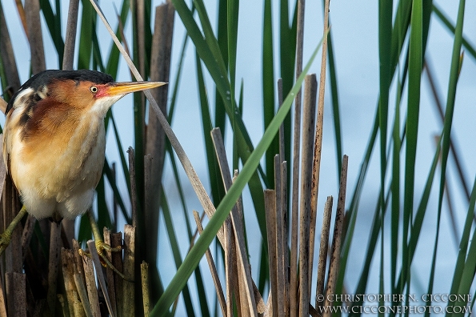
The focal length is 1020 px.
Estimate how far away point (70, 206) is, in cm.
89.3
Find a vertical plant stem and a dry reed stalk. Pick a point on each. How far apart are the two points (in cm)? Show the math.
Vertical plant stem: pixel (323, 250), depth ≈ 76.2 cm
Dry reed stalk: pixel (319, 138), depth ≈ 76.5 cm
Difference in the image plane ≈ 8.4 cm
Depth difference = 76.5 − 76.2 = 0.3 cm
Distance = √(difference in the image plane² + depth difference²) = √(8.4² + 0.3²) = 8.4 cm
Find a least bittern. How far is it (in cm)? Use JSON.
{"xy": [57, 145], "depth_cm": 88.4}
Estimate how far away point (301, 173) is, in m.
0.76
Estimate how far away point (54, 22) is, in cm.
87.8
